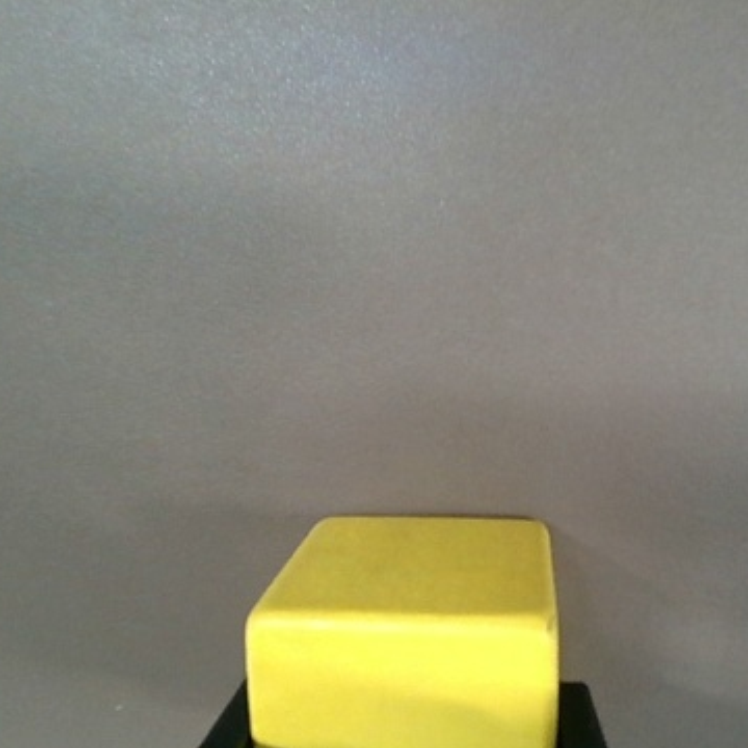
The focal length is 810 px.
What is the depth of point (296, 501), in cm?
17.2
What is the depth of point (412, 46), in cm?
15.1
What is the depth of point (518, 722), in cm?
12.5
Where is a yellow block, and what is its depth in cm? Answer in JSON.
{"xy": [399, 643], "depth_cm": 12.3}
